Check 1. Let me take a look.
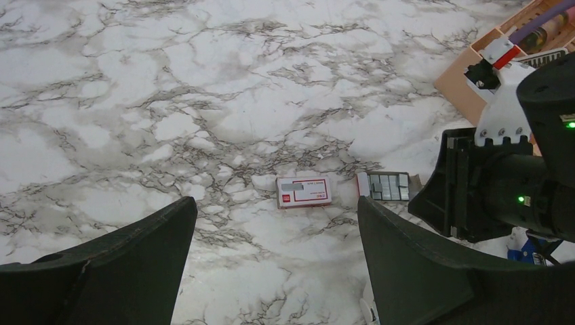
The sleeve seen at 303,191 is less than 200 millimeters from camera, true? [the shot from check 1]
No.
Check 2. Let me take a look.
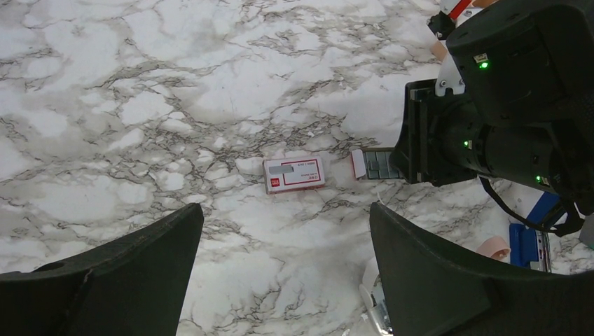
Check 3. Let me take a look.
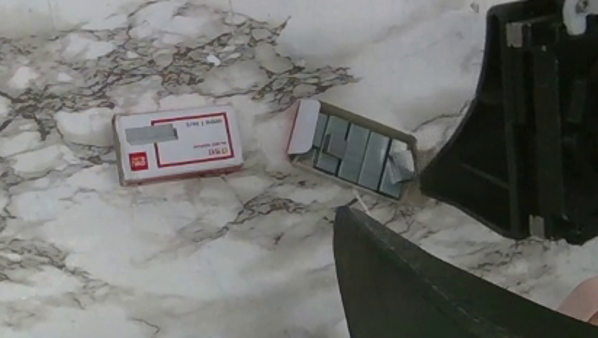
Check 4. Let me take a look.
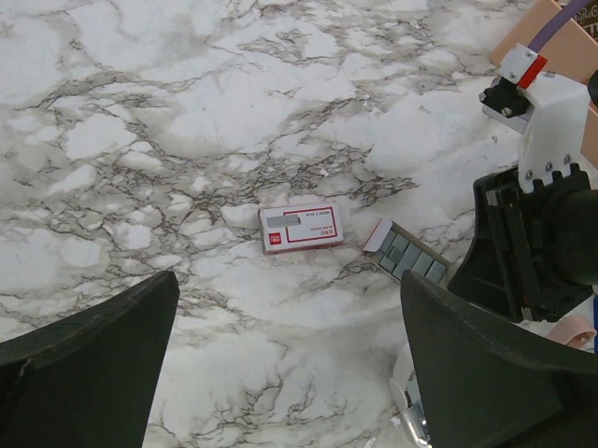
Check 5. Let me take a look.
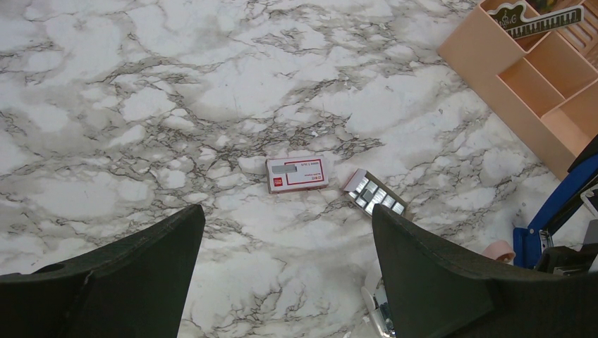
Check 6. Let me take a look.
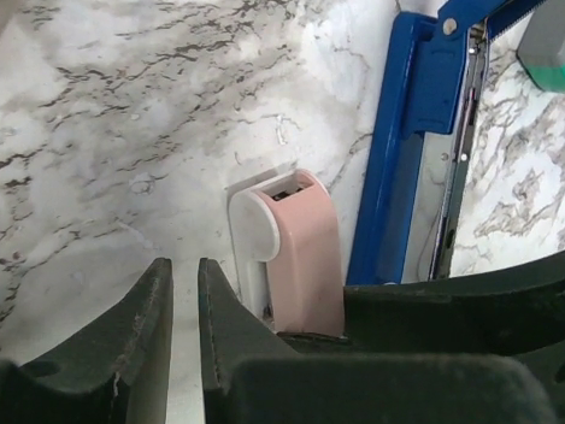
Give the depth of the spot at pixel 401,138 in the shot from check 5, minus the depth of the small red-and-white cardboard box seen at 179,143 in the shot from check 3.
61 millimeters.
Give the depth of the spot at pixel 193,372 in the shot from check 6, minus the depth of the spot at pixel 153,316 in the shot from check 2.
101 millimeters.
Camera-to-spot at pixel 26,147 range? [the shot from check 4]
345 millimeters.
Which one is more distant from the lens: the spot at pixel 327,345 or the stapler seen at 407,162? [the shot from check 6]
The stapler seen at 407,162.
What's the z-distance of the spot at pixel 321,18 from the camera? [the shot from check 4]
418 millimeters.
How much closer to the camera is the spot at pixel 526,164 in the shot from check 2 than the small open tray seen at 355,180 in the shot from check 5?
177 millimeters.
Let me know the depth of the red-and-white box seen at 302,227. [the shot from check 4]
343 millimeters.
